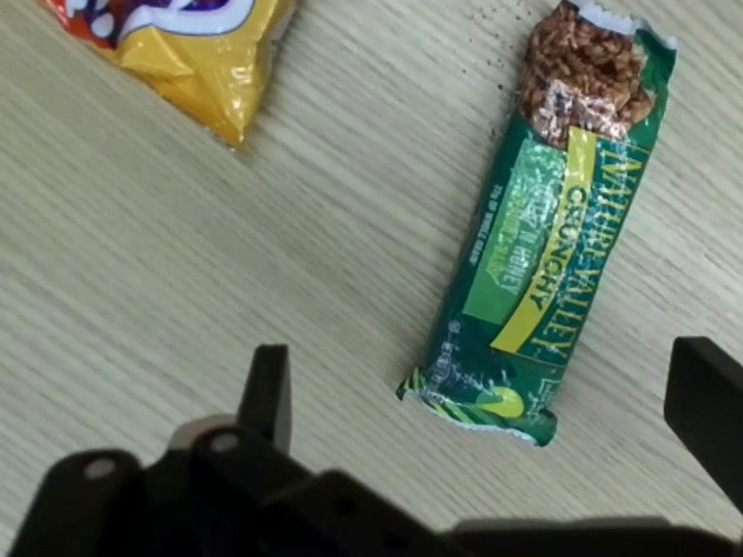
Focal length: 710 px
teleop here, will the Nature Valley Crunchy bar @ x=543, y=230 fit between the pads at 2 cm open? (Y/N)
N
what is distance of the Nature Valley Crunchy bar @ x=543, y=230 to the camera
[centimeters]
20.1 cm
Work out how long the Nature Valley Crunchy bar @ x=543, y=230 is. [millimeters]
123 mm
